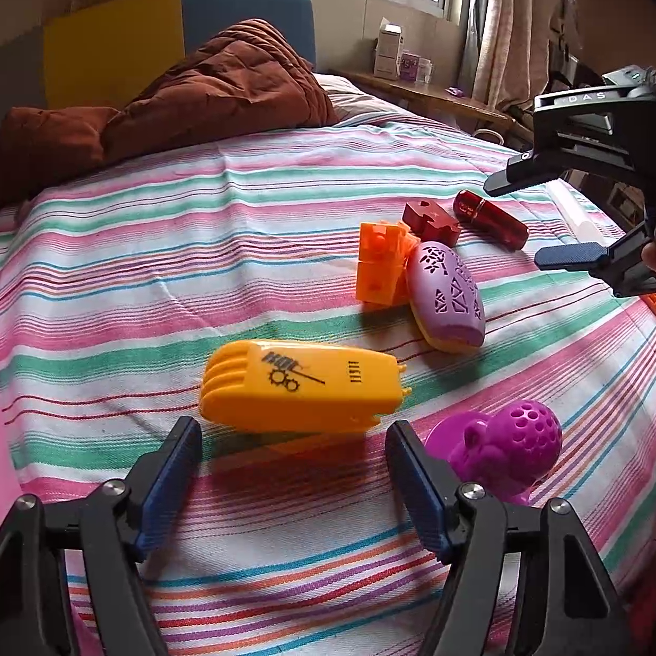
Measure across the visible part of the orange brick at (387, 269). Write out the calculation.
Actual size ≈ 4.1 cm
Edges: (384, 308), (391, 222)
Apparent size = √((391 − 384)² + (308 − 222)²) = 86 px
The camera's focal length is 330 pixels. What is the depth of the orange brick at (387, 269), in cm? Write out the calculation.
Depth = focal length × actual size / apparent size = 330 × 4.1 / 86 = 15.7 cm
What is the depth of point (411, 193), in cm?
25.2
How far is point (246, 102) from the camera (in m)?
0.297
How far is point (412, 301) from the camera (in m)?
0.149
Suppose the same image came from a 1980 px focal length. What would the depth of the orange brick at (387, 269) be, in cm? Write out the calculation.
Depth = focal length × actual size / apparent size = 1980 × 4.1 / 86 = 94.4 cm
